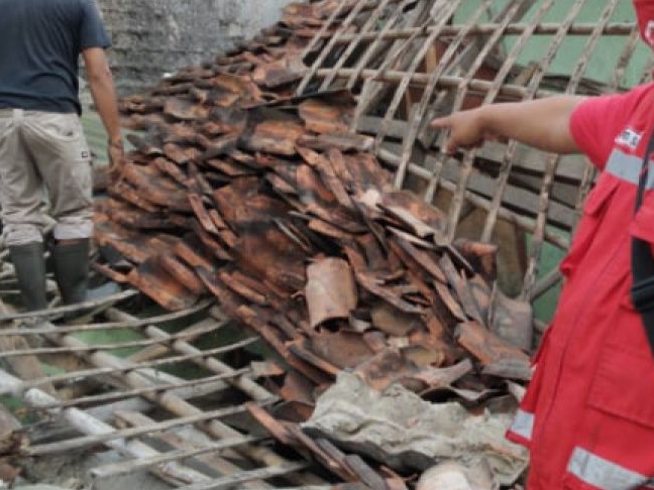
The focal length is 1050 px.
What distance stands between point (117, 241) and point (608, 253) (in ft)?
17.2

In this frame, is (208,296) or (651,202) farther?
(208,296)

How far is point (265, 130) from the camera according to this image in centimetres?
659

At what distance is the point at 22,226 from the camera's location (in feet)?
19.9

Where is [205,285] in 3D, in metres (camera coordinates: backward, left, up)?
(-6.02, 0.68, -0.23)

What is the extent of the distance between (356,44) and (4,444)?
14.3 feet

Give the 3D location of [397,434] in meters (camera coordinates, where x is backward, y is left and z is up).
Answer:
(-4.01, -0.27, -0.72)

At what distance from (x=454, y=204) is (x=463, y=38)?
4.87 ft

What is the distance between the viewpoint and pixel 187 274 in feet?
20.2

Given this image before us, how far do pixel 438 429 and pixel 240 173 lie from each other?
9.40 feet

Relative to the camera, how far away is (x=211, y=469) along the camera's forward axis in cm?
429

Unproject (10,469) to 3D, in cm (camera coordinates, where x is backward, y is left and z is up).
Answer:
(-422, 122, -87)

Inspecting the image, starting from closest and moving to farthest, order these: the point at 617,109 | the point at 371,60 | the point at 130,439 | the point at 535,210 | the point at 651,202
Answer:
the point at 651,202 < the point at 617,109 < the point at 130,439 < the point at 535,210 < the point at 371,60

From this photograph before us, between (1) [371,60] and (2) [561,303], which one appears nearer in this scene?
(2) [561,303]

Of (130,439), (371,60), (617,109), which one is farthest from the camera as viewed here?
(371,60)

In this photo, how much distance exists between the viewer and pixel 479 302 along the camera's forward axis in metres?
4.84

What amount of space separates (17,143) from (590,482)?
16.2 ft

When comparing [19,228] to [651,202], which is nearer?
[651,202]

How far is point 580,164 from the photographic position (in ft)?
17.3

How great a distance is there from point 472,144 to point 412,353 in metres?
2.27

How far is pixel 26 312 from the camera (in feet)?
19.5

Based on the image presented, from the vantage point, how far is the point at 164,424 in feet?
14.4

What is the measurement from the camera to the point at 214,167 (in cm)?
675
